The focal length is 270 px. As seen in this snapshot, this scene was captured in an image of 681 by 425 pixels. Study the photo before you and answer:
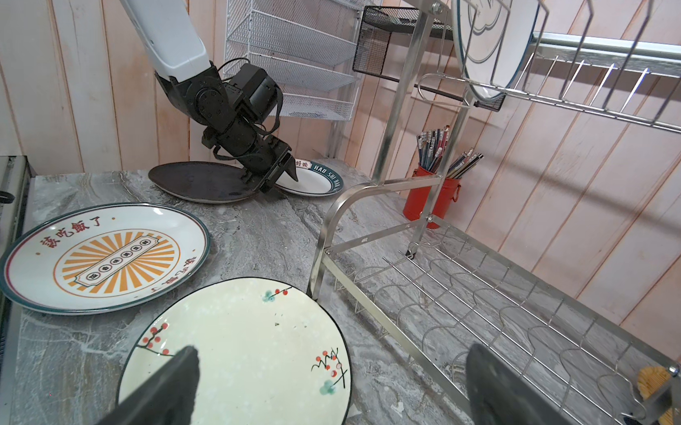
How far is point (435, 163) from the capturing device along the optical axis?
564mm

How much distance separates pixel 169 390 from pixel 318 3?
2.634 feet

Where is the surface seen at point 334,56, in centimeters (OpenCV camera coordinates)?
(-1.8, -37.3, 68.4)

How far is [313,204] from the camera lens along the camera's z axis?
0.590 metres

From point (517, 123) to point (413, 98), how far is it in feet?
0.852

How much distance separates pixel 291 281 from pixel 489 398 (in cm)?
32.1

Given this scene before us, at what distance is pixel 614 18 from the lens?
0.462 metres

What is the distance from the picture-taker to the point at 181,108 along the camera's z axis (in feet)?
1.180

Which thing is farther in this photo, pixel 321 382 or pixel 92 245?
pixel 92 245

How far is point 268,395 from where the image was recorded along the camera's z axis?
9.68 inches

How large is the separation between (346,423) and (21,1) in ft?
2.353

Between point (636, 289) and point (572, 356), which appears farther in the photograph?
point (636, 289)

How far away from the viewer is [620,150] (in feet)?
1.572

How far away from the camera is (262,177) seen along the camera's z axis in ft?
1.638

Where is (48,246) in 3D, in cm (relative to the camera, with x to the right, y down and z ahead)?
(-34.6, 3.8, 31.2)

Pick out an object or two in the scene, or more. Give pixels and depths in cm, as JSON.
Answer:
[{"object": "black plate", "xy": [200, 181], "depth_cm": 53.5}]

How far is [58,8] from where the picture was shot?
42.6 centimetres

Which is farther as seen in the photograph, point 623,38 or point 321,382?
point 623,38
